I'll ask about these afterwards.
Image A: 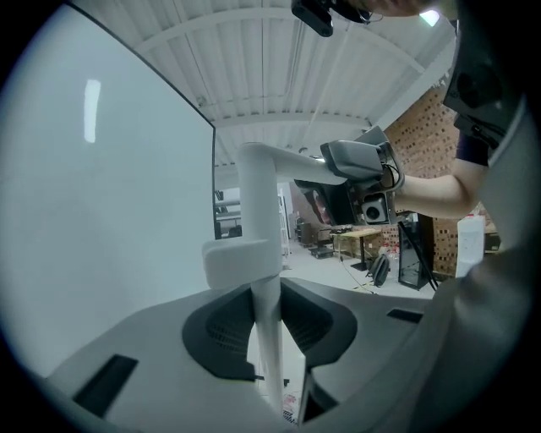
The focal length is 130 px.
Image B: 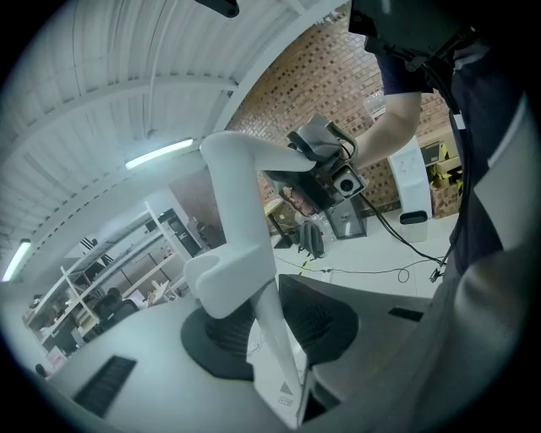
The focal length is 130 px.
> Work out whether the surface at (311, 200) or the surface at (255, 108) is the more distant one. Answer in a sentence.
It's the surface at (255, 108).
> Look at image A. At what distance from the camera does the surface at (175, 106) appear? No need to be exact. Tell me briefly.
0.4 m or so.
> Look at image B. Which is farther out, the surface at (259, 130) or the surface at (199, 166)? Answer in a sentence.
The surface at (199, 166) is deeper.
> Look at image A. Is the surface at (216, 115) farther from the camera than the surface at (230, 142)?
no
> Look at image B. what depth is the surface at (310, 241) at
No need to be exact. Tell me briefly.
Close to 1.5 m.
